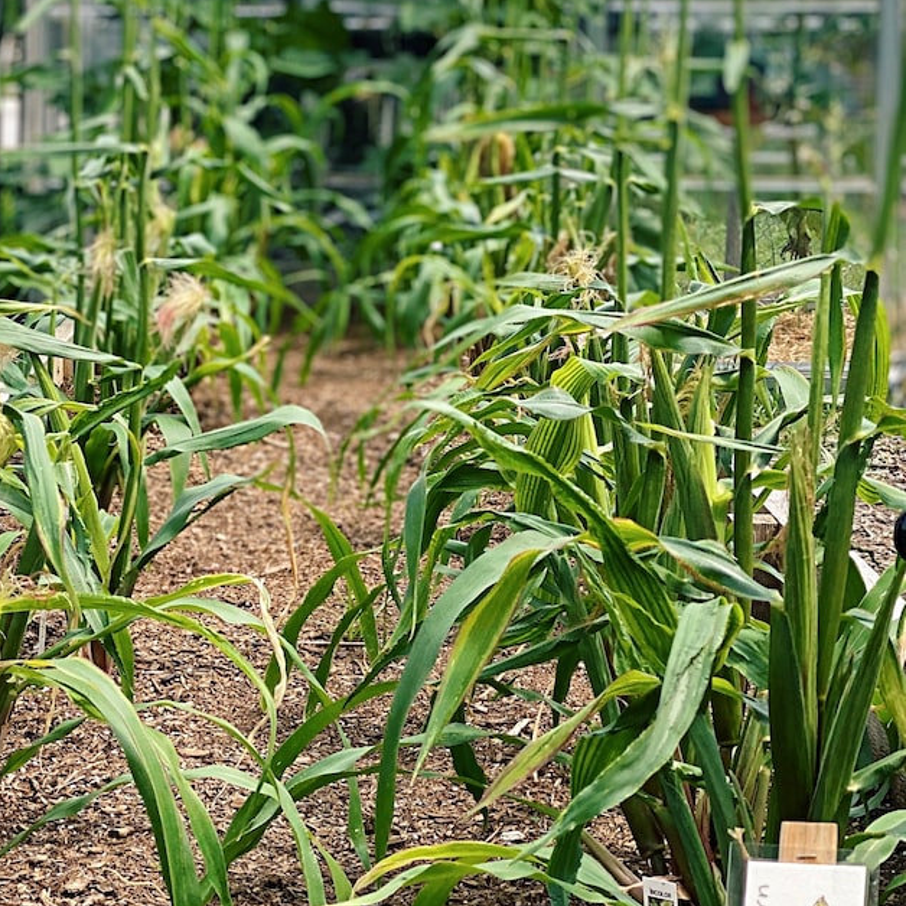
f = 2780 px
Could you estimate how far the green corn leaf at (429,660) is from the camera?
1.69 m
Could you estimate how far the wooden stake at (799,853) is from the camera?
1.68 m
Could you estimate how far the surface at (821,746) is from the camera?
1.72 m
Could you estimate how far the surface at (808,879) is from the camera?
1.68 m
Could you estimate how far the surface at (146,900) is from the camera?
2.06 m
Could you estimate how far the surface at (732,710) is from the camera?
1.90 m
